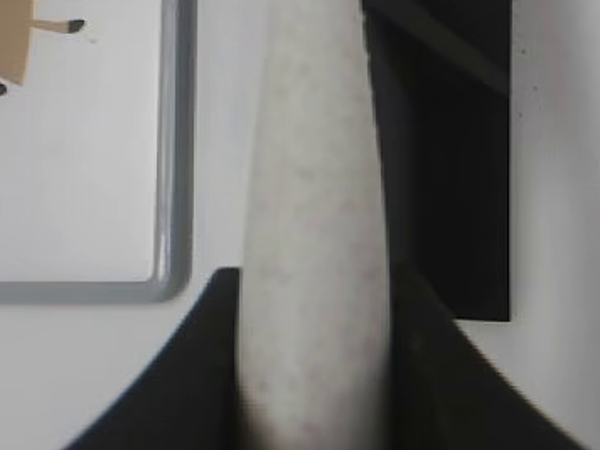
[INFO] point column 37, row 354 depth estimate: 31.8cm
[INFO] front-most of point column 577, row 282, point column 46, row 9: point column 577, row 282
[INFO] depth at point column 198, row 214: 30.7cm
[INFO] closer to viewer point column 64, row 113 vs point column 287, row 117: point column 287, row 117
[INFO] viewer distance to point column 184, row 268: 30.5cm
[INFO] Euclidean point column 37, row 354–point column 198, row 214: 8.0cm
